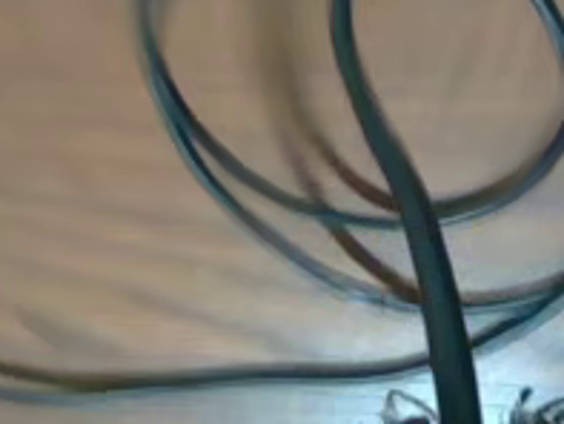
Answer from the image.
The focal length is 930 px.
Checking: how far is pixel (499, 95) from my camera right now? ~260 mm
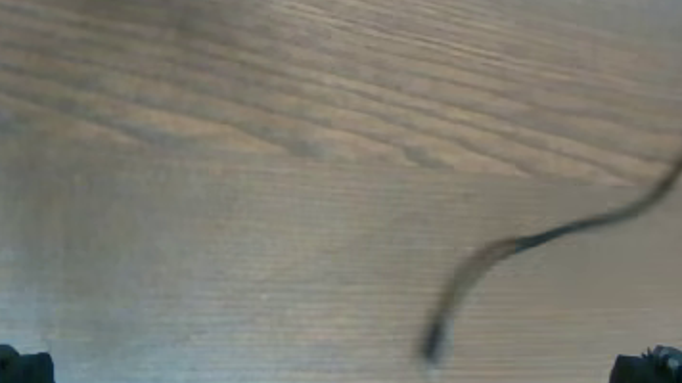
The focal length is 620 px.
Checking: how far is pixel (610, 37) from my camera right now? ~506 mm
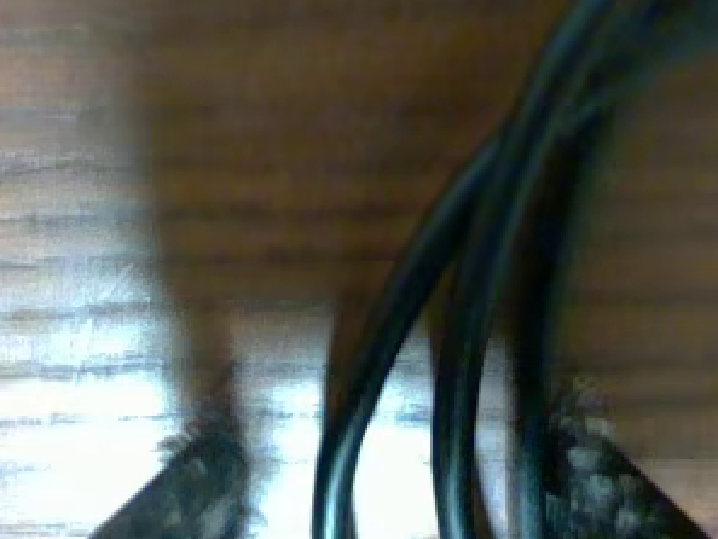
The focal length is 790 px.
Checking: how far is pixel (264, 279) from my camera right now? ~89 mm
